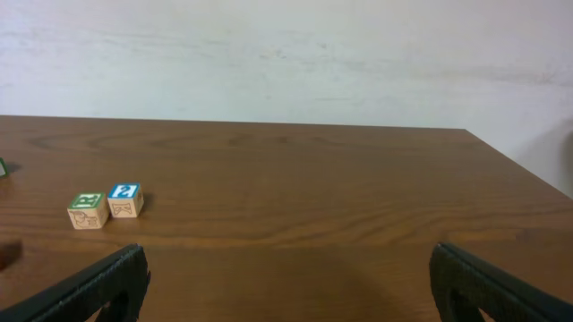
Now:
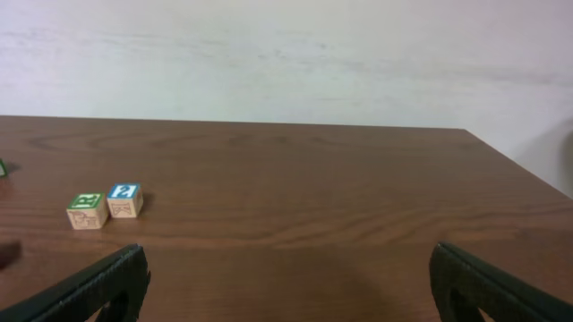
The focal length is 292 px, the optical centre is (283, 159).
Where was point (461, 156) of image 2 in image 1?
[462, 156]
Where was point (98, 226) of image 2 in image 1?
[99, 226]
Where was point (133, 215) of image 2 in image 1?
[134, 214]
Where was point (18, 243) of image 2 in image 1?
[19, 243]
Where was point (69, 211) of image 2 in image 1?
[70, 211]
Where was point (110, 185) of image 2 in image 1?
[111, 185]
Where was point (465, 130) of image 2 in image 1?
[465, 130]
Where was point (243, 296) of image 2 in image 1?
[245, 296]
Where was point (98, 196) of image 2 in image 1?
[98, 196]
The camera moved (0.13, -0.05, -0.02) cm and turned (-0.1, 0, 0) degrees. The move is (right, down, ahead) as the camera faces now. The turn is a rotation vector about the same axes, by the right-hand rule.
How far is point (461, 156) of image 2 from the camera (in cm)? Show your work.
In image 1: (462, 156)
Lens distortion: small
With the camera's turn undone = (462, 156) rotated by (0.1, 0, 0) degrees = (462, 155)
Disparity in x = 462 - 461 = 1 px, too small to triangulate
Estimated depth ~ 57.7 cm
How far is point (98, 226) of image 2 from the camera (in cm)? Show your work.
In image 1: (99, 226)
Lens distortion: small
With the camera's turn undone = (99, 226) rotated by (0.1, 0, 0) degrees = (99, 225)
Disparity in x = 99 - 98 = 1 px, too small to triangulate
Estimated depth ~ 33.3 cm
